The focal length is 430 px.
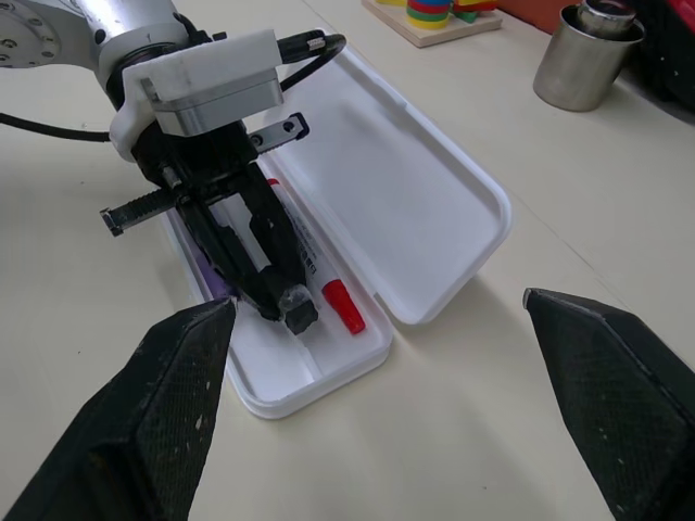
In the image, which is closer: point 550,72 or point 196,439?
point 196,439

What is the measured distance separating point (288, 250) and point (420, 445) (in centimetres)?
12.1

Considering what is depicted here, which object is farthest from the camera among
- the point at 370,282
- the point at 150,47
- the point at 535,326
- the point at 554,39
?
the point at 554,39

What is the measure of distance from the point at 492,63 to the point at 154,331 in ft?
1.65

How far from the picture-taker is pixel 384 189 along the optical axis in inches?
9.82

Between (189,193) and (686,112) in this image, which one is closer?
(189,193)

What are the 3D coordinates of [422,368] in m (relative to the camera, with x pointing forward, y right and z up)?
(0.243, 0.046, -0.060)

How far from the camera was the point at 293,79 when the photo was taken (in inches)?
10.86

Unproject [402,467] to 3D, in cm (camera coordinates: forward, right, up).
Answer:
(21.1, 3.0, -10.2)

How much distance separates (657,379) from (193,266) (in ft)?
0.81

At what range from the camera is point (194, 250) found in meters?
0.27

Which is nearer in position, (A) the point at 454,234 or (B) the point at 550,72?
(A) the point at 454,234

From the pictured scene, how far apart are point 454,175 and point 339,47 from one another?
0.08 m

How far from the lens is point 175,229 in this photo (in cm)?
28.3

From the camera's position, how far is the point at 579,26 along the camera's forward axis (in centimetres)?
38.9

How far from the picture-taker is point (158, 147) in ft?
0.65

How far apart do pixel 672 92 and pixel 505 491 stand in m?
0.43

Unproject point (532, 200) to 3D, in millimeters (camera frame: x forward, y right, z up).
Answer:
(341, 153, 50)

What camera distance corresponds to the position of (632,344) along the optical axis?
0.07m

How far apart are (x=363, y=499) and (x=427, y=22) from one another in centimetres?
47.9

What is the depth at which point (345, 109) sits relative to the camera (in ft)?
0.87

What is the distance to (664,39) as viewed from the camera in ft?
1.30

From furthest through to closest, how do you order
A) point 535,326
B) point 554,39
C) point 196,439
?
point 554,39 → point 535,326 → point 196,439
